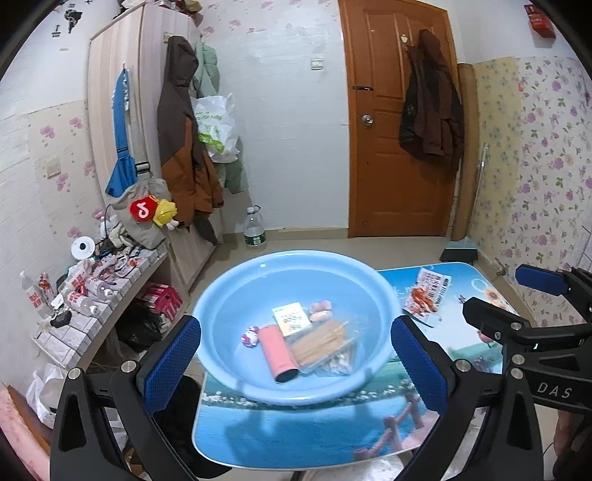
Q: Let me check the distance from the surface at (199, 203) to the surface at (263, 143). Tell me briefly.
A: Between the surface at (199, 203) and the surface at (263, 143), the distance is 2.4 ft.
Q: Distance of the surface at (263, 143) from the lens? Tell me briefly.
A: The surface at (263, 143) appears at a camera distance of 4.9 ft.
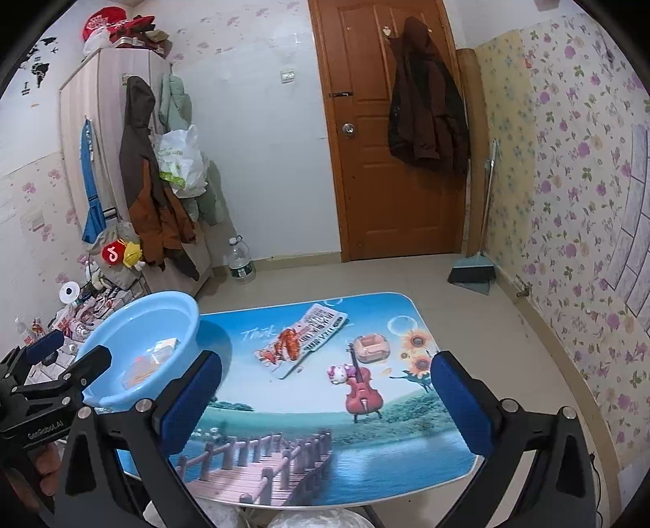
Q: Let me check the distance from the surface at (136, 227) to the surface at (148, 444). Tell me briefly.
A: Between the surface at (136, 227) and the surface at (148, 444), the distance is 4.2 ft.
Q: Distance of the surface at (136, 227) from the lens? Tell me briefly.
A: The surface at (136, 227) appears at a camera distance of 3.0 ft.
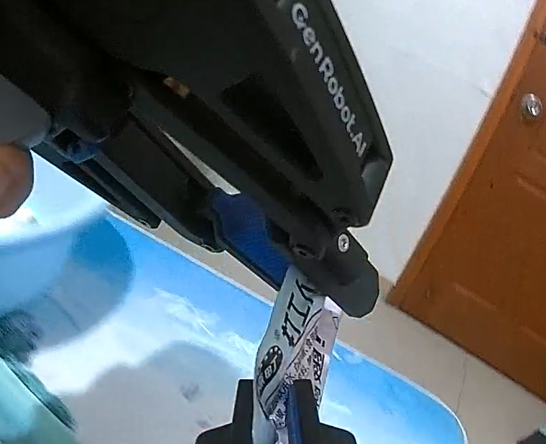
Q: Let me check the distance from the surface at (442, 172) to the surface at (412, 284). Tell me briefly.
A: Between the surface at (442, 172) and the surface at (412, 284), the distance is 1.5 ft.
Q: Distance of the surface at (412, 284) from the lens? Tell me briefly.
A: The surface at (412, 284) appears at a camera distance of 5.3 ft.
